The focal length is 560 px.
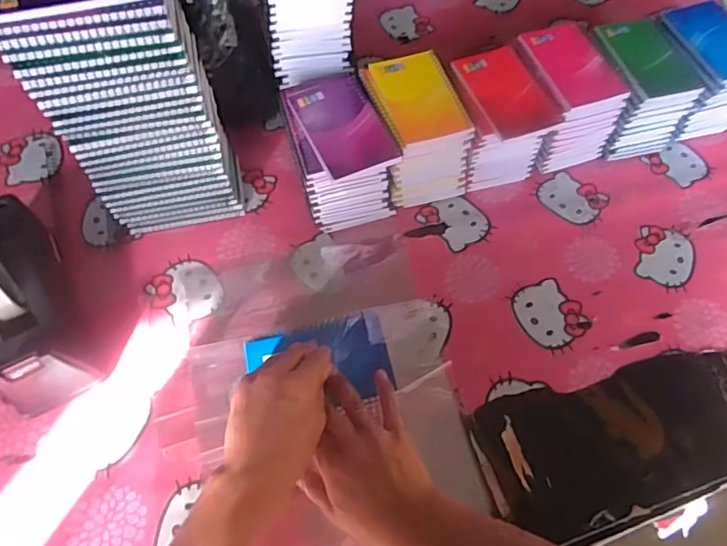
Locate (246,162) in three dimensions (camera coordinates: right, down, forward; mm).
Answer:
(-151, -144, 739)

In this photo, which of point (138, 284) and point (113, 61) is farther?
point (138, 284)

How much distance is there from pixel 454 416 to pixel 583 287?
216mm

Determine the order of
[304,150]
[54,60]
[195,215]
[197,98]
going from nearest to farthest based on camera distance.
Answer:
[54,60]
[197,98]
[304,150]
[195,215]

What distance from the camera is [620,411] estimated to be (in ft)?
1.863

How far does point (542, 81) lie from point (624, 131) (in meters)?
0.128

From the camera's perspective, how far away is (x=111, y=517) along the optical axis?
0.537m

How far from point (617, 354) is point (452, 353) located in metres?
0.184

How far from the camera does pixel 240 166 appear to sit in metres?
0.734

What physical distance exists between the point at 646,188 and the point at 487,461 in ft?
1.347

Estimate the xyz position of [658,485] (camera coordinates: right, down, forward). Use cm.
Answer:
(29.0, 20.8, 52.9)

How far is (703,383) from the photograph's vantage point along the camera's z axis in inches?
22.81

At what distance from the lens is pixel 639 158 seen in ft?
2.378

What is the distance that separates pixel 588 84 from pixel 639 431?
39.6 centimetres

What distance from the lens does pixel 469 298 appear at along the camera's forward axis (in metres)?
0.627

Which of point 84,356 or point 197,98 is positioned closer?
point 197,98

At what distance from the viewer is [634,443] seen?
0.551m

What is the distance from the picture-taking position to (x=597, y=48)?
0.665m

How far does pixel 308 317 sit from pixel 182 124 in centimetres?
23.8

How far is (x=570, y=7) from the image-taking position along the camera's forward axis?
2.878 feet

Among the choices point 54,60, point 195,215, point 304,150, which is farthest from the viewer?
point 195,215

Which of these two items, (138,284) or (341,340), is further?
(138,284)

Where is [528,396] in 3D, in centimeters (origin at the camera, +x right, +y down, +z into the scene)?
(17.5, 13.0, 57.8)
